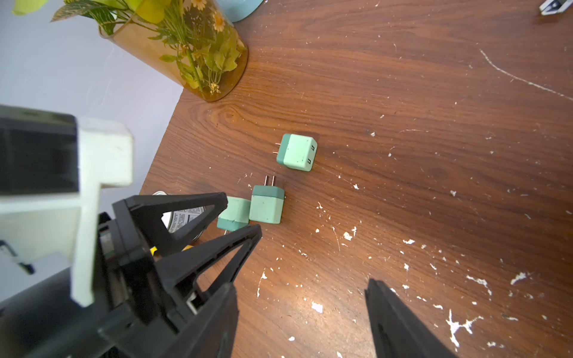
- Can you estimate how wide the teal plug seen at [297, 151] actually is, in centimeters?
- 5.3 centimeters
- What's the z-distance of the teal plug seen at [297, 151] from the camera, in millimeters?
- 285 millimeters
